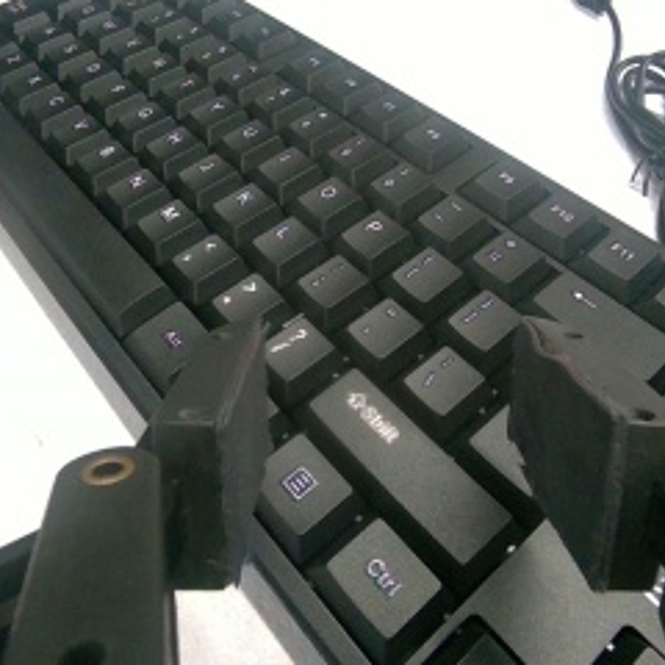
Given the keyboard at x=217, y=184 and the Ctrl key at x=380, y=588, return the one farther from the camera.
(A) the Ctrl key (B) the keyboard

(B)

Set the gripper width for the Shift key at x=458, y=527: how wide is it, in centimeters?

1.7 cm

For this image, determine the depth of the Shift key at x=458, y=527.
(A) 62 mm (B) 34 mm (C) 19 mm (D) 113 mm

(D)

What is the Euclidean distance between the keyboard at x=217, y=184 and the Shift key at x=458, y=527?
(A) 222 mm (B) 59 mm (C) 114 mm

(C)

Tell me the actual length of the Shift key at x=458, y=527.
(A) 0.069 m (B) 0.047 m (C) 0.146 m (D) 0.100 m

(B)

